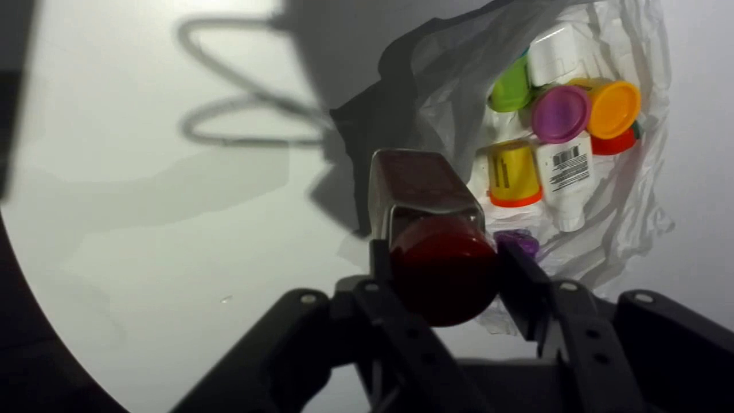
### From this photo, how wide is the yellow tub? Use a full sentence.
Width-wise, the yellow tub comes in at 4.6 cm.

### Work out whether the reddish-brown spice jar or the white barcoded bottle is the more distant one. Use a full sentence.
From the camera's viewpoint, the farther of the reddish-brown spice jar and the white barcoded bottle is the white barcoded bottle.

### Looking at this photo, what's the depth of the yellow tub? Use a full sentence.
The distance between the lens and the yellow tub is 39.9 cm.

